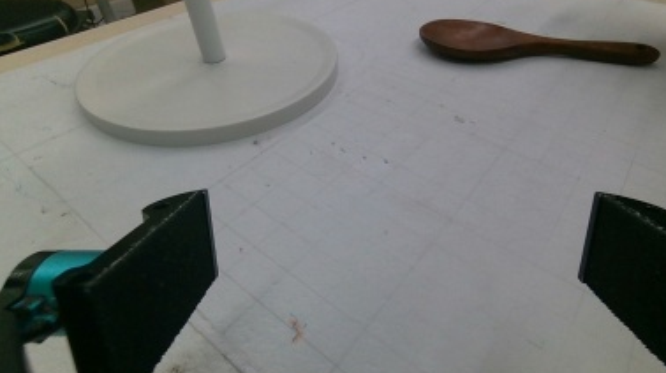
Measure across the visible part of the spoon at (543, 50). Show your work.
Real size ≈ 21.2 cm
Opposite edges: (419, 35), (650, 63)
Size in pixels = √((650 − 419)² + (63 − 35)²) = 233 px
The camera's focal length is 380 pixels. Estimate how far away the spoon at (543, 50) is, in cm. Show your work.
Depth = focal length × real size ÷ size in pixels = 380 × 21.2 ÷ 233 = 34.6 cm
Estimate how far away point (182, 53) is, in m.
0.329
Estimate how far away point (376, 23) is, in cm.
40.8
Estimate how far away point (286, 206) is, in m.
0.216
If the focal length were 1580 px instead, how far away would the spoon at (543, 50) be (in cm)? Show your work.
Depth = focal length × real size ÷ size in pixels = 1580 × 21.2 ÷ 233 = 143.8 cm
